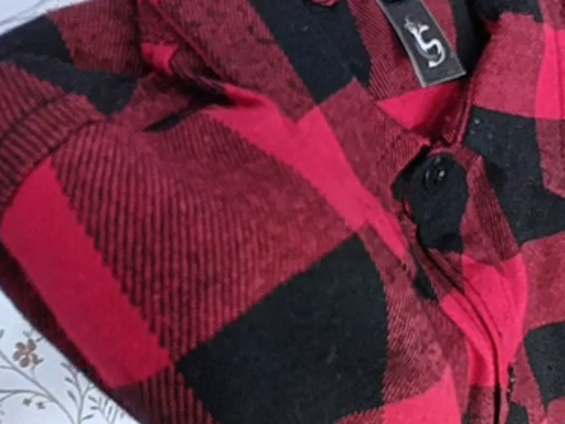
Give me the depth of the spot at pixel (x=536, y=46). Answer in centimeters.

15.9 centimeters

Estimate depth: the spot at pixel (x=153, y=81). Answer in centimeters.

9.6 centimeters

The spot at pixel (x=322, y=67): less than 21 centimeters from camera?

yep

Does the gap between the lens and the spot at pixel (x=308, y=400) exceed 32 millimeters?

yep

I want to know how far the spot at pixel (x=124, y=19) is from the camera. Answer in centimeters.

10.1 centimeters

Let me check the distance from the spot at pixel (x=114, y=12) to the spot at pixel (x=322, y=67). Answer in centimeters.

4.7 centimeters

